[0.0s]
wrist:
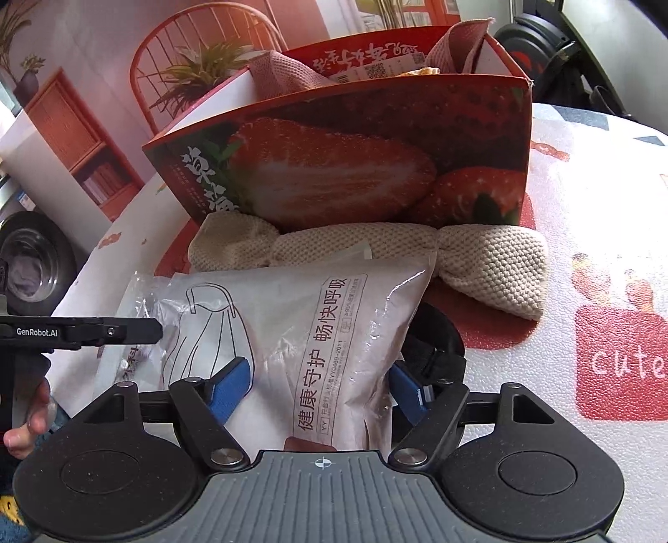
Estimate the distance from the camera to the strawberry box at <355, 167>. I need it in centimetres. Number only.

19.1

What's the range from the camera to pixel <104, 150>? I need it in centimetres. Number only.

67.7

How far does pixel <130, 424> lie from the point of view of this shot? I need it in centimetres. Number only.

6.1

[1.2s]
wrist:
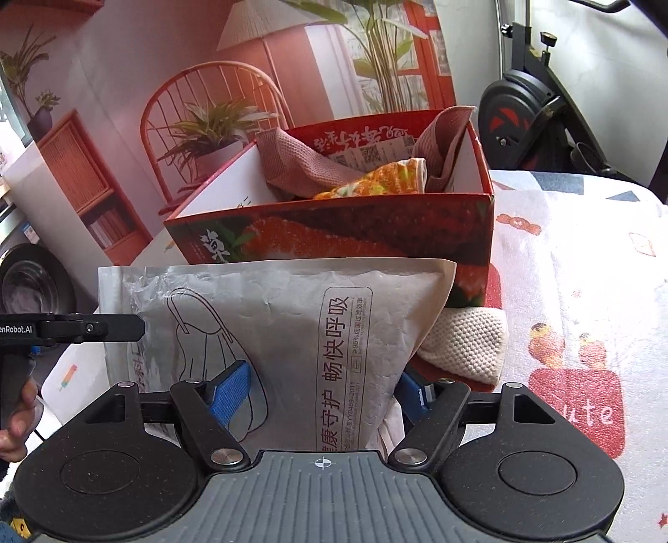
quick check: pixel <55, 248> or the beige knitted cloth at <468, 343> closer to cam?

beige knitted cloth at <468, 343>

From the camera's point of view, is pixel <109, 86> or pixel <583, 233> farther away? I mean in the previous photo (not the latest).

pixel <109, 86>

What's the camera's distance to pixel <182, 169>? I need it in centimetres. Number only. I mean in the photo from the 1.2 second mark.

77.9

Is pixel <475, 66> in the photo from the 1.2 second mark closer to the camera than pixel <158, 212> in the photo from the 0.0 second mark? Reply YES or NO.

NO

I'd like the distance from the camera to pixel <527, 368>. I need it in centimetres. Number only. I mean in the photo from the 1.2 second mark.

20.7

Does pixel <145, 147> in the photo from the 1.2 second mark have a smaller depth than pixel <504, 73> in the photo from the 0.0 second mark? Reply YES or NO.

NO

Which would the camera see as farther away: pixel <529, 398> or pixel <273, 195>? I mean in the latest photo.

pixel <273, 195>

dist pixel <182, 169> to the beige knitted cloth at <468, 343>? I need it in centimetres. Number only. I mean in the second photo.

85.0

